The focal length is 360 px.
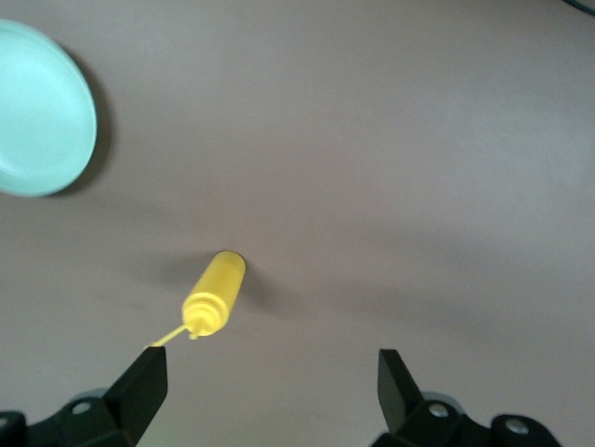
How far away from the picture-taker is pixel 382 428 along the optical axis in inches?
22.70

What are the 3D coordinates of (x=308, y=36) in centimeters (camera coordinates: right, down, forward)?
(1.3, -22.2, 42.8)

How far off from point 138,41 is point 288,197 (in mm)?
263

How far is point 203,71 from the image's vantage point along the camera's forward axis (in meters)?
0.44

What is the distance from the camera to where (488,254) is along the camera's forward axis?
0.49 meters

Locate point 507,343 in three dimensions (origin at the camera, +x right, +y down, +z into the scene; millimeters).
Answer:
(311, 178, 529)

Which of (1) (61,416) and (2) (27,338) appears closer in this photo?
(1) (61,416)

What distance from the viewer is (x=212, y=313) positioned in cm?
36.8

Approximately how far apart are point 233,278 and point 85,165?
0.780 feet

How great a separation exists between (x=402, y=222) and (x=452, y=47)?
0.722 feet

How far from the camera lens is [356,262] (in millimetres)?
500

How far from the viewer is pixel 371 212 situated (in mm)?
481

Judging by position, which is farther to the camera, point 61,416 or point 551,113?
point 551,113

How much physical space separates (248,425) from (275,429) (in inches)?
1.69

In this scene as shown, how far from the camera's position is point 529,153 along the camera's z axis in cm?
45.6

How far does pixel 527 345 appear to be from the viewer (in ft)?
1.74

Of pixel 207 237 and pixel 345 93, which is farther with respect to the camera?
pixel 207 237
